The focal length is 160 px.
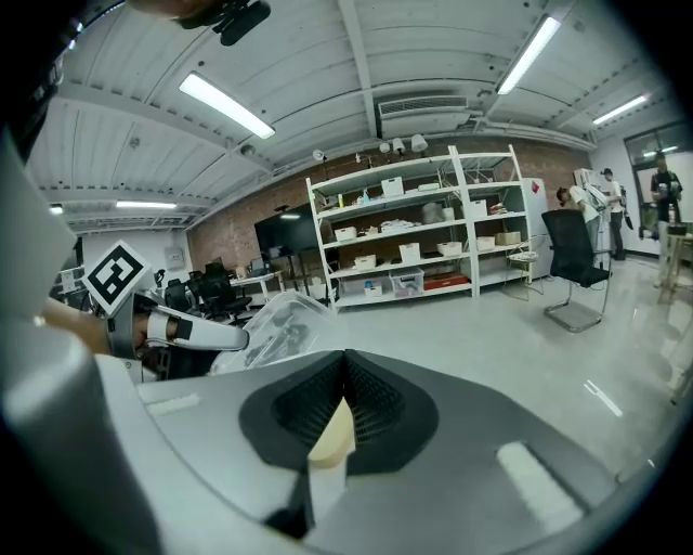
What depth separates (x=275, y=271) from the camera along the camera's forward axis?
3.306 m

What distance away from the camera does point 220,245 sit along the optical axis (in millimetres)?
3708

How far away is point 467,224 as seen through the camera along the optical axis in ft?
6.213

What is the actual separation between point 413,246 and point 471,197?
1575 mm

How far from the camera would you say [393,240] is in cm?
276.7

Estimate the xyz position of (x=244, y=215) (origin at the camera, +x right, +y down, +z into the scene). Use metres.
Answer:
(-2.383, -1.225, 3.385)

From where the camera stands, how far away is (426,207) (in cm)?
214.7

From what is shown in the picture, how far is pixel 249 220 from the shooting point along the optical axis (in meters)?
3.375

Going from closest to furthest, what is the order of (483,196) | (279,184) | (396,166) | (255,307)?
(396,166), (483,196), (279,184), (255,307)

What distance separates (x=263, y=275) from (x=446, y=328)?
10.274 feet

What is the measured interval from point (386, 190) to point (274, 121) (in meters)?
1.999

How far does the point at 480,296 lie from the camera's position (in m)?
1.968

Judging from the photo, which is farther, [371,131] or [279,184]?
[279,184]

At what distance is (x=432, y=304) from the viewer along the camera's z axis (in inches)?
85.83

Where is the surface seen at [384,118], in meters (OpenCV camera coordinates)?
(0.593, -2.251, 1.931)

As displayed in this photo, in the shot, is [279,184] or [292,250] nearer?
[292,250]

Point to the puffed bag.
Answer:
(276,325)

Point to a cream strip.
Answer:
(334, 440)

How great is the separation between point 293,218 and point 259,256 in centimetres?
150.0
